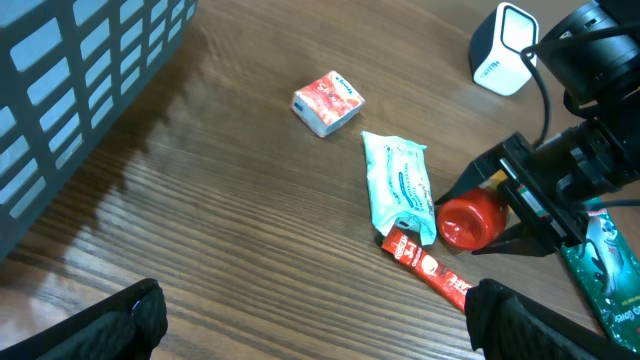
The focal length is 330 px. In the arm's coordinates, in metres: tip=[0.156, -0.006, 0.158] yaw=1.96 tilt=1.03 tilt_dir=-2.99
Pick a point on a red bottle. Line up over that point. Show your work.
Red bottle: at (472, 215)
Spot straight below the gripper: (231, 339)
Error right in the picture ≈ 0.210 m
Error up in the picture ≈ 0.113 m
Picture right, in the arm's axes = (cos(yaw), sin(yaw)) = (cos(1.96), sin(1.96)) = (-0.379, 0.925)
Picture up, in the arm's axes = (-sin(yaw), cos(yaw)) = (-0.925, -0.379)
Move = error right × picture right + error up × picture up = 0.210 × (-0.379, 0.925) + 0.113 × (-0.925, -0.379) = (-0.184, 0.151) m
Goal = tip + move = (0.156, -0.006) + (-0.184, 0.151) = (-0.028, 0.145) m
Length of the move = √((-0.184)² + 0.151²) = 0.238 m
Lined up before the move (within 0.02 m)? 0.238 ≥ 0.02, so no
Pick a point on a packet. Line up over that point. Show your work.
Packet: at (401, 199)
Spot straight below the gripper: (231, 339)
Error right in the picture ≈ 0.138 m
Error up in the picture ≈ 0.124 m
Picture right, in the arm's axes = (cos(yaw), sin(yaw)) = (cos(1.96), sin(1.96)) = (-0.379, 0.925)
Picture up, in the arm's axes = (-sin(yaw), cos(yaw)) = (-0.925, -0.379)
Move = error right × picture right + error up × picture up = 0.138 × (-0.379, 0.925) + 0.124 × (-0.925, -0.379) = (-0.167, 0.081) m
Goal = tip + move = (0.156, -0.006) + (-0.167, 0.081) = (-0.011, 0.075) m
Length of the move = √((-0.167)² + 0.081²) = 0.186 m
Lined up before the move (within 0.02 m)? 0.186 ≥ 0.02, so no
